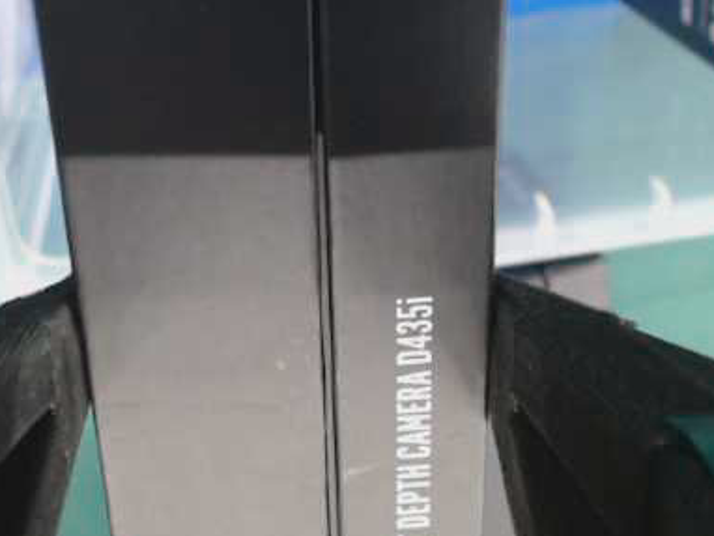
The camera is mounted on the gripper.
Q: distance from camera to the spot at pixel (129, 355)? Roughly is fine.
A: Close to 15 centimeters.
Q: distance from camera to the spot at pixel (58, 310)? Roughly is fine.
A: Close to 14 centimeters.
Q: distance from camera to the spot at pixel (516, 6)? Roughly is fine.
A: Close to 42 centimeters.
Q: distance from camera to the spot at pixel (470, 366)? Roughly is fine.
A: Close to 16 centimeters.
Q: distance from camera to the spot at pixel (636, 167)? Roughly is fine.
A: Close to 32 centimeters.
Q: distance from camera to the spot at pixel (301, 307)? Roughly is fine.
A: Close to 15 centimeters.
